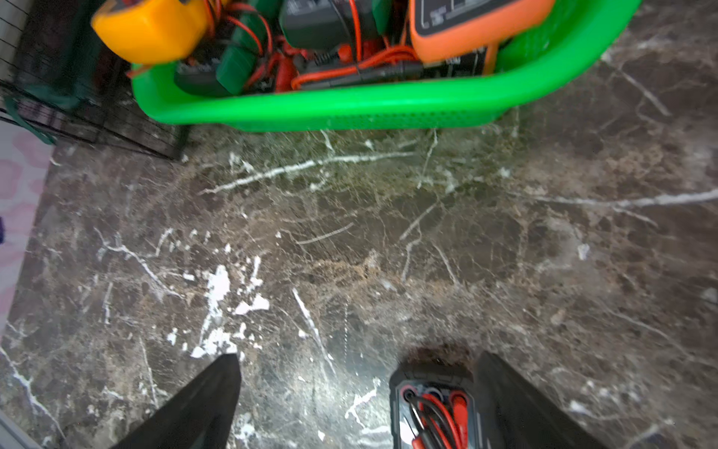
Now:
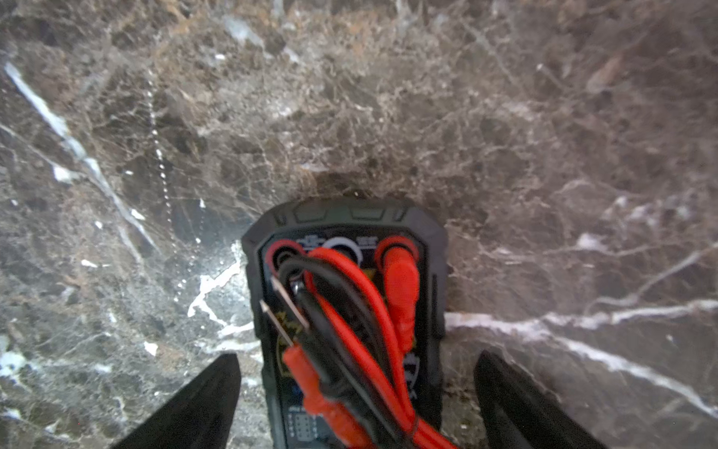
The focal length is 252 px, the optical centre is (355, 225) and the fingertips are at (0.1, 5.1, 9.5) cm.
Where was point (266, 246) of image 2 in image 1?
[401, 387]
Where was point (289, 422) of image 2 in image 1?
out of view
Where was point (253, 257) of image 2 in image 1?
[394, 391]
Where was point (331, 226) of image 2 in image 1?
[429, 382]
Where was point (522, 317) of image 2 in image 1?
out of view
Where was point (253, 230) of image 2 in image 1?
[394, 377]
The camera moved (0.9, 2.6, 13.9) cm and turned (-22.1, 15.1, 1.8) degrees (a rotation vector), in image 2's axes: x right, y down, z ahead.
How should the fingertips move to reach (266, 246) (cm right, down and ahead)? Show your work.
Same point in image 1: (401, 387)
Lens distortion: small
With the camera's turn undone = (401, 387) rotated by (22.1, -15.1, -1.8) degrees = (334, 271)
Disparity in x = 334 - 266 = 68 px
Pixels from centre = 334 - 355 = -21 px
Depth = (focal length × move right - pixels from centre × move ahead) / disparity = (252 × 0.9 - (-21) × 13.9) / 68 = (226.8 - (-291.9)) / 68 = 518.7 / 68 = 7.6 cm
Right of the camera = (x - centre x) × depth / focal length = (266 - 355) × 7.6 / 252 = -2.7 cm
Down from the camera = (y - centre y) × depth / focal length = (246 - 225) × 7.6 / 252 = 0.6 cm
From the fingertips = (right, down, depth) - fingertips = (-2.7, 0.6, 7.6) - (0.1, 5.1, 9.5) = (-2.8, -4.5, -1.9) cm
Between the fingers? no
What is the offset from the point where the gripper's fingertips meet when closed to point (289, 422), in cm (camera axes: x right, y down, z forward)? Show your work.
Same point in image 1: out of view, so can't triangulate
Depth by eye ≈ 9.4 cm
Right of the camera ≈ -2.5 cm
Down from the camera ≈ 6.9 cm
From the fingertips = (right, down, depth) - fingertips = (-2.5, 6.9, 9.4) - (0.1, 5.1, 9.5) = (-2.6, 1.8, -0.1) cm
Between the fingers? maybe
